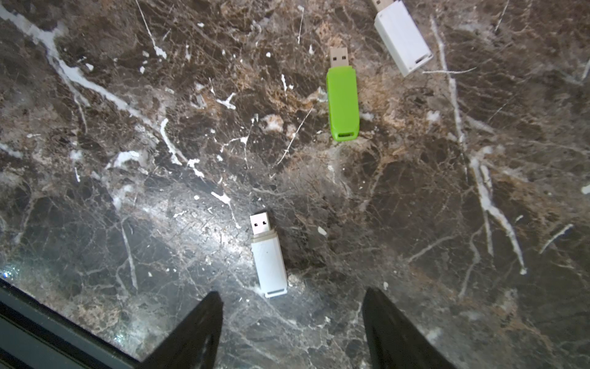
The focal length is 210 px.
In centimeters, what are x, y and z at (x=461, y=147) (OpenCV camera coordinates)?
(11.4, -2.3, 14.0)

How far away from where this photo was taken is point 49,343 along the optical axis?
0.501 ft

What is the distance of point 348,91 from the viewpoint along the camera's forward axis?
0.13 metres

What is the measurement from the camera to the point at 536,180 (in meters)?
0.14

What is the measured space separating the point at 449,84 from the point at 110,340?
0.29m

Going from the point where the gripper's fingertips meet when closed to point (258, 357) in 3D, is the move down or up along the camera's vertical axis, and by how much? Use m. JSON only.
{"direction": "down", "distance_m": 0.066}

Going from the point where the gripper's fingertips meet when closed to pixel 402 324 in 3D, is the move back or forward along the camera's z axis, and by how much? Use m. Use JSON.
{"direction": "back", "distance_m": 0.024}

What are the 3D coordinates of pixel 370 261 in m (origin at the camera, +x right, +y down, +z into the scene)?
(0.053, 0.051, 0.144)

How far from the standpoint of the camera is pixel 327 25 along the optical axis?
0.463 feet

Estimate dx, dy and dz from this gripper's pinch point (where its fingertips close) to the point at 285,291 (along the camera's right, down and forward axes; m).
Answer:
(-0.006, 0.018, 0.045)

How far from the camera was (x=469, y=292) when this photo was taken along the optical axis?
0.14 meters

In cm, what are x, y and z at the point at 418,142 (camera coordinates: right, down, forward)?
(8.6, -2.6, 14.1)

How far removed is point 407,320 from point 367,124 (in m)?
0.11

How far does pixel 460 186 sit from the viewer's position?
0.14 m

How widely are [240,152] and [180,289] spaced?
10.2 cm

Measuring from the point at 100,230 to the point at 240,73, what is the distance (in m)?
0.15

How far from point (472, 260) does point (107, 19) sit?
0.982ft

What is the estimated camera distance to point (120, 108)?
0.15 m

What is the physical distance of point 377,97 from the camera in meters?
0.14

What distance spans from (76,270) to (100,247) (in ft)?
0.08

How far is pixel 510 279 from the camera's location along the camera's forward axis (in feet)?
0.46

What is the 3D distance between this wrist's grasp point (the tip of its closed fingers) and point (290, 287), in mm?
54
